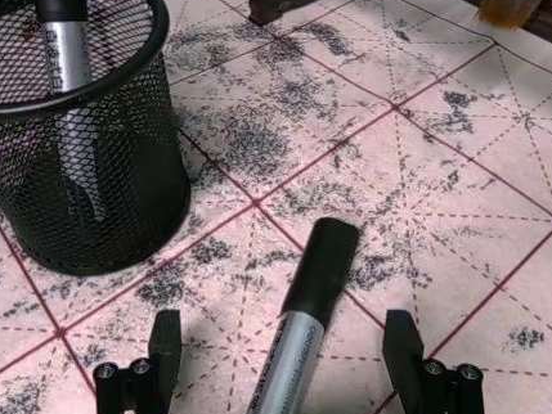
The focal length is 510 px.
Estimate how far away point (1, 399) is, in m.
0.18
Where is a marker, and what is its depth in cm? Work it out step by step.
Pixel: (321, 275)
Edge pixels: (280, 321), (323, 336)
Apparent size = √((323 - 280)² + (336 - 321)²) = 46 px
Physical size ≈ 1.7 cm
Depth = focal length · physical size / apparent size = 510 · 1.7 / 46 = 18.8 cm
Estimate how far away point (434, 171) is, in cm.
25.4
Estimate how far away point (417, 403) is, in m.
0.13
